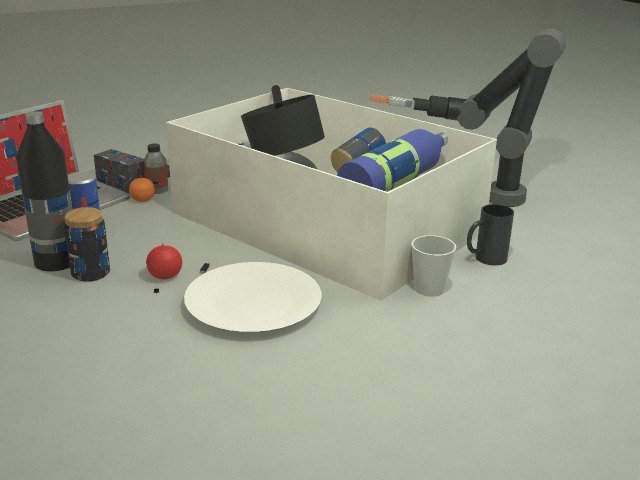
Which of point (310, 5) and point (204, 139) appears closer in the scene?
point (204, 139)

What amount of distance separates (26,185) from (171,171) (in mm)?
366

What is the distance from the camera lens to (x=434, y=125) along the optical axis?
5.560 ft

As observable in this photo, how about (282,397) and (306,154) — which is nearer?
(282,397)

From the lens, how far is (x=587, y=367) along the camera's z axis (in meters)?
1.250

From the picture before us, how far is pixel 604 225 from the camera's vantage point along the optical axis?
175.2 cm

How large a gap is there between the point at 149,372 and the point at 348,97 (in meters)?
1.673

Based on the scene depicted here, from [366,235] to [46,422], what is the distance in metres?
0.631

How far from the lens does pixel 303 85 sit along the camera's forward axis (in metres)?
2.815

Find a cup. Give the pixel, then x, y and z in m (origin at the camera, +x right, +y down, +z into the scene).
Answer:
[431,265], at (0.207, 0.047, 1.407)

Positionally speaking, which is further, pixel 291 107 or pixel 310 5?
pixel 310 5

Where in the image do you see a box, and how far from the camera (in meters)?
(118,169), 1.858 meters

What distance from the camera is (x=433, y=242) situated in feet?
4.822

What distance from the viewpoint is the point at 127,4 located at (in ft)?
14.107

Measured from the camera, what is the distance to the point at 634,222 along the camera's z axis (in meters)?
1.770

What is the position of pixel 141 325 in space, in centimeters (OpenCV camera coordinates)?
(-31.6, 15.1, 133.9)

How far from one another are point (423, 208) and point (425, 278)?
13.5 centimetres

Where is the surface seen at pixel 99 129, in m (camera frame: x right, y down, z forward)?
(-0.674, -0.338, 2.312)

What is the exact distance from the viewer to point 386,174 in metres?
1.441
